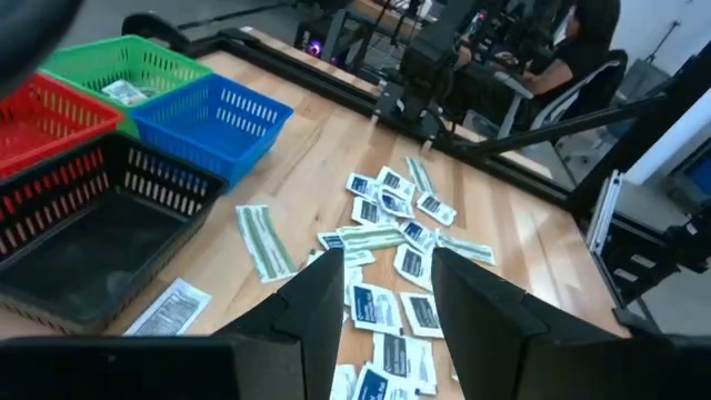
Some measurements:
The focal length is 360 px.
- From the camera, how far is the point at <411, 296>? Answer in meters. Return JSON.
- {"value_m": 0.362}
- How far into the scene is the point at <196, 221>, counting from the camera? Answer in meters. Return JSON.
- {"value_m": 0.270}
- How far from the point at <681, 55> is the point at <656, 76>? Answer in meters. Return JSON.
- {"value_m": 0.232}
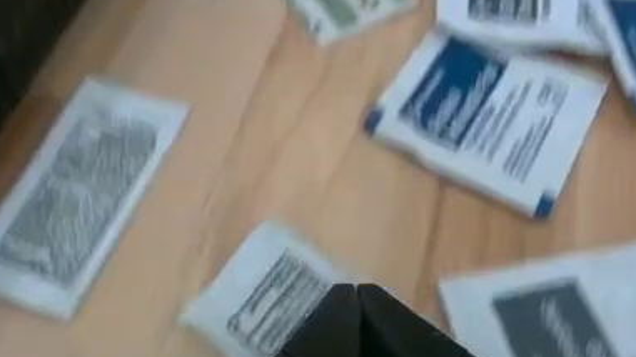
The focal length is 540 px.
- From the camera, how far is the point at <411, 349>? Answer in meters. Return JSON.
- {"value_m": 0.075}
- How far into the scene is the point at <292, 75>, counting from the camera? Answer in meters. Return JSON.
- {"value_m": 0.154}
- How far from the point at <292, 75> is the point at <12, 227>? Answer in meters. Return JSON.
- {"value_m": 0.082}
